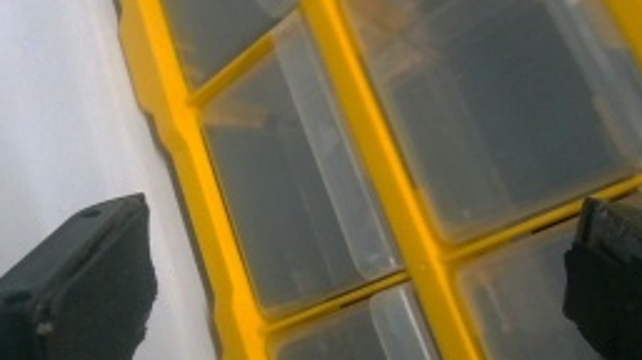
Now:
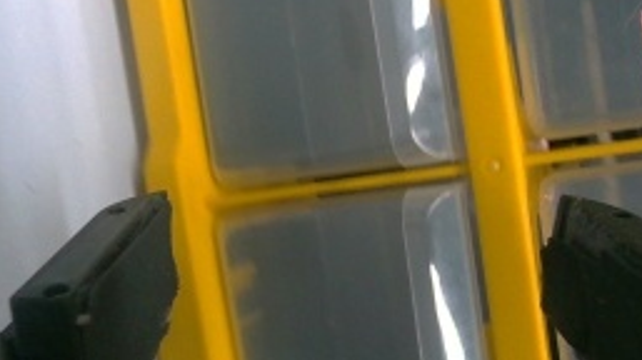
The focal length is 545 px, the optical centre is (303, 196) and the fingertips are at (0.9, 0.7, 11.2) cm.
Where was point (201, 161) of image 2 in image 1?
[250, 304]
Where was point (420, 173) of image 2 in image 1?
[382, 282]
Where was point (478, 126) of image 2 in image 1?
[406, 243]
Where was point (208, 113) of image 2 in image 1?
[251, 272]
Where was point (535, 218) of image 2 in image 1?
[457, 298]
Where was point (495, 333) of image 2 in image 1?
out of view
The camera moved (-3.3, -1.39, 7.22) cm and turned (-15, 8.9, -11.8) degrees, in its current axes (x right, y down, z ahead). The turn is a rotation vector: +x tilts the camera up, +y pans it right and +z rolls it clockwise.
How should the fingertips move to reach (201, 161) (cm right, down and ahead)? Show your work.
Same point in image 1: (250, 304)
Lens distortion: small
Corrected for the turn = (250, 304) rotated by (15, -8.9, 11.8) degrees = (157, 139)
Disparity in x = 157 - 201 = -44 px
Pixels from centre = 157 - 303 = -146 px
Depth = (focal length * move right - pixels from centre * move ahead) / disparity = (545 * (-3.3) - (-146) * 7.22) / (-44) = (-1798.5 - (-1054.12)) / (-44) = -744.38 / (-44) = 16.9 cm
Right of the camera = (x - centre x) * depth / focal length = (201 - 303) * 16.9 / 545 = -3.2 cm
Down from the camera = (y - centre y) * depth / focal length = (161 - 196) * 16.9 / 545 = -1.1 cm
Offset = (right, down, depth) - fingertips = (-3.2, -1.1, 16.9) - (0.9, 0.7, 11.2) = (-4.1, -1.8, 5.7) cm
Between the fingers? no
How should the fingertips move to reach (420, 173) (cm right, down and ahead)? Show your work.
Same point in image 1: (382, 282)
Lens distortion: small
Corrected for the turn = (382, 282) rotated by (15, -8.9, 11.8) degrees = (292, 144)
Disparity in x = 292 - 420 = -128 px
Pixels from centre = 292 - 303 = -11 px
Depth = (focal length * move right - pixels from centre * move ahead) / disparity = (545 * (-3.3) - (-11) * 7.22) / (-128) = (-1798.5 - (-79.42)) / (-128) = -1719.08 / (-128) = 13.4 cm
Right of the camera = (x - centre x) * depth / focal length = (420 - 303) * 13.4 / 545 = 2.9 cm
Down from the camera = (y - centre y) * depth / focal length = (173 - 196) * 13.4 / 545 = -0.6 cm
Offset = (right, down, depth) - fingertips = (2.9, -0.6, 13.4) - (0.9, 0.7, 11.2) = (2.0, -1.3, 2.2) cm
Between the fingers? no
